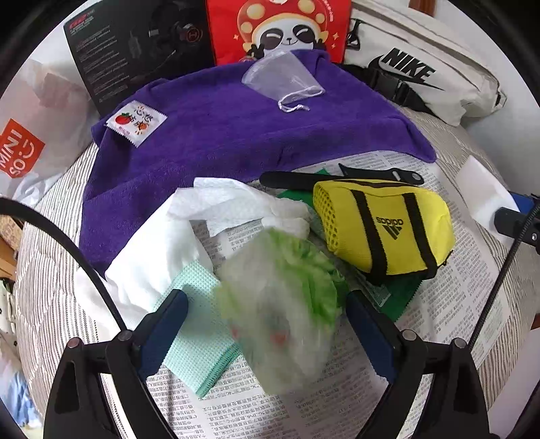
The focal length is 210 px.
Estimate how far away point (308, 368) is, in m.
0.093
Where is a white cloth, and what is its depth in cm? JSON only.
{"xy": [225, 203], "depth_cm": 12.5}
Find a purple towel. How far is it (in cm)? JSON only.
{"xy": [220, 128], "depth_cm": 19.8}
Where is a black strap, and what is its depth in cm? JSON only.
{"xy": [411, 205], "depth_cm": 12.6}
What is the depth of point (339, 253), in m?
0.107
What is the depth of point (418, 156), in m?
0.175
